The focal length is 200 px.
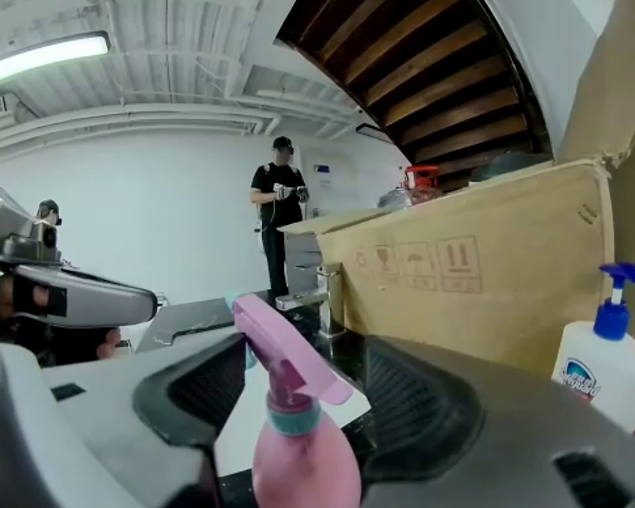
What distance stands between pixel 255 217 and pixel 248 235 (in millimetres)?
236

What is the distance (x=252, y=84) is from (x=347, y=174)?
6.520ft

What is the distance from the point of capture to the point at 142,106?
120.5cm

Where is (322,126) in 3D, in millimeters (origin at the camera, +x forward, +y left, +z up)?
(2601, -99, 1901)

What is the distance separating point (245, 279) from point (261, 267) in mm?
240

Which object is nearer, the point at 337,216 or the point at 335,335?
the point at 335,335

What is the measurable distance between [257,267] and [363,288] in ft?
7.063

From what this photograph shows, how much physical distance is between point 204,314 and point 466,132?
2455 mm

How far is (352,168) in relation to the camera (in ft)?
10.373

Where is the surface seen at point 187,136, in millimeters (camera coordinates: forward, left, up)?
(1814, 1529, 1361)

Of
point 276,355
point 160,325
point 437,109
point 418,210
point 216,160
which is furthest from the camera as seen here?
point 216,160

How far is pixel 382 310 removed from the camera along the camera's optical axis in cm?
35.2

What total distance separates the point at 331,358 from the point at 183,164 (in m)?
2.458

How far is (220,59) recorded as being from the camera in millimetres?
1210

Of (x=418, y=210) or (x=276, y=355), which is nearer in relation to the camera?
(x=276, y=355)

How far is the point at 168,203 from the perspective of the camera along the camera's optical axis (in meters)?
1.795

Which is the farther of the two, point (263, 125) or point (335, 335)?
point (263, 125)

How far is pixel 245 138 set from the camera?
2185mm

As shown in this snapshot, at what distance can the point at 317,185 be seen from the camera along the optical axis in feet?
9.250

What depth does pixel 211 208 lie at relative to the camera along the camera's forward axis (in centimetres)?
205.1

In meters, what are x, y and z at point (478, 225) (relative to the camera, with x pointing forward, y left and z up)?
(0.173, -0.166, 0.025)

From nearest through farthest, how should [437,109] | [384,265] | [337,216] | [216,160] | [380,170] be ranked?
1. [384,265]
2. [337,216]
3. [437,109]
4. [216,160]
5. [380,170]

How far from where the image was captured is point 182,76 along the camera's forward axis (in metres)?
1.289
